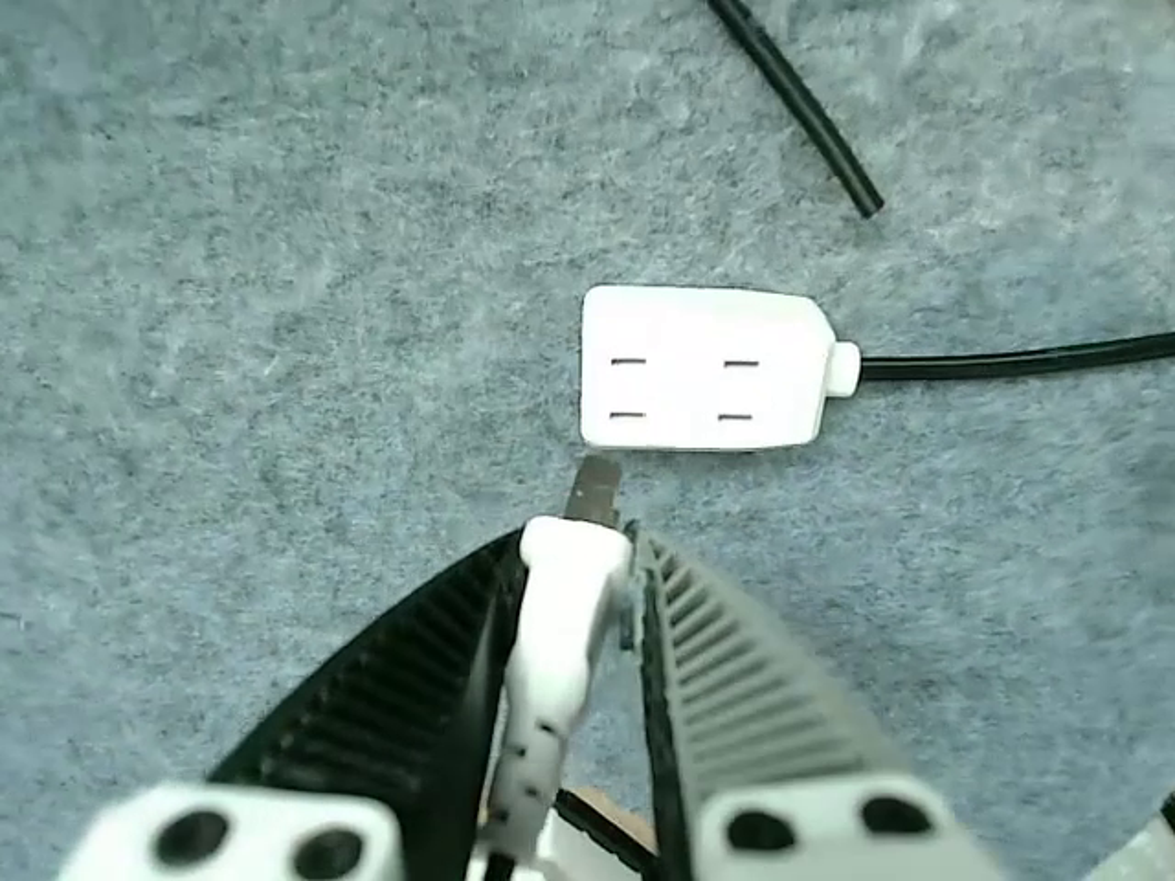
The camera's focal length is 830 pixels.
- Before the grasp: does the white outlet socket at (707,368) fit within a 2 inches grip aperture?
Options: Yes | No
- Yes
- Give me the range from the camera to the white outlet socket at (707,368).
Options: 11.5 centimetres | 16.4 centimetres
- 16.4 centimetres
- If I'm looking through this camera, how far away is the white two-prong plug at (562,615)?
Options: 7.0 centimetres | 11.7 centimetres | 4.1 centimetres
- 11.7 centimetres
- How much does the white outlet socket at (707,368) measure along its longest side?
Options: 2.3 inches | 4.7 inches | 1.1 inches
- 2.3 inches
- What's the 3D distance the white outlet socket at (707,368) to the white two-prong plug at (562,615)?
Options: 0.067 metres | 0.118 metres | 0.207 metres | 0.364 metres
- 0.067 metres
